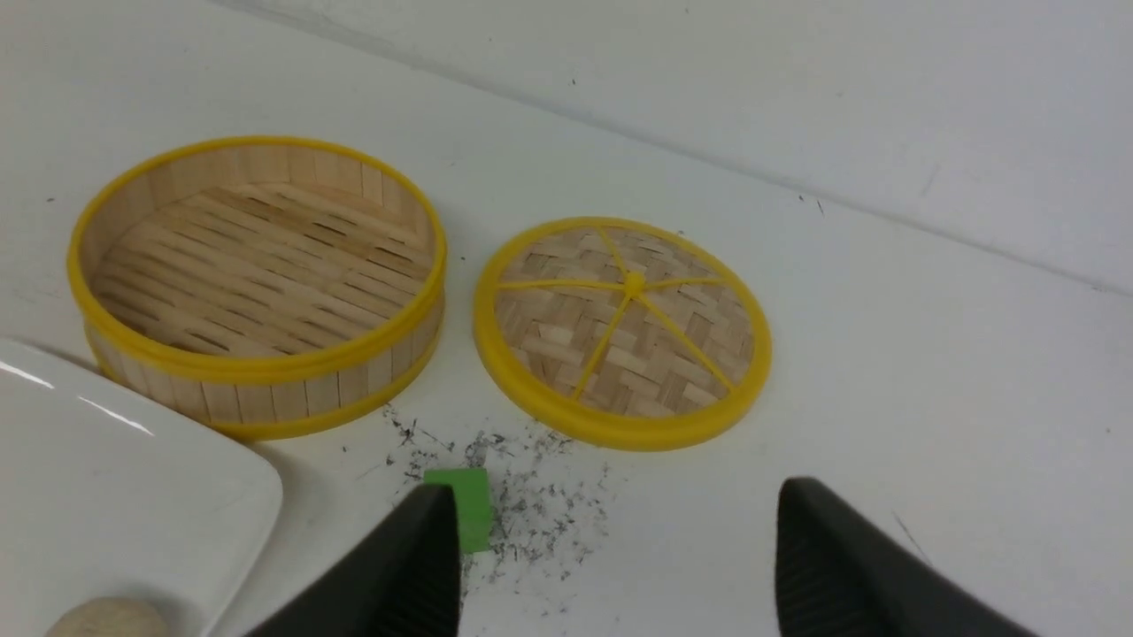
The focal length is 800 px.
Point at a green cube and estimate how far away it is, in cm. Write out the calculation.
Location: (470, 480)
Edges: (454, 469), (465, 552)
Size in pixels = sqrt((465 - 454)^2 + (552 - 469)^2) = 84 px
Physical size ≈ 4.6 cm
Distance = focal length * physical size / size in pixels = 800 * 4.6 / 84 = 43.8 cm
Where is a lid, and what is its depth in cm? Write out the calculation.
Location: (623, 334)
Edges: (478, 287), (763, 382)
Size in pixels = sqrt((763 - 478)^2 + (382 - 287)^2) = 300 px
Physical size ≈ 21.2 cm
Distance = focal length * physical size / size in pixels = 800 * 21.2 / 300 = 56.5 cm
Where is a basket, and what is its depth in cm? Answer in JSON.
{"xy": [258, 250], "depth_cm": 54.7}
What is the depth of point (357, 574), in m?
0.089
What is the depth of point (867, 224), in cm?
75.1
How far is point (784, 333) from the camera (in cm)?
62.5
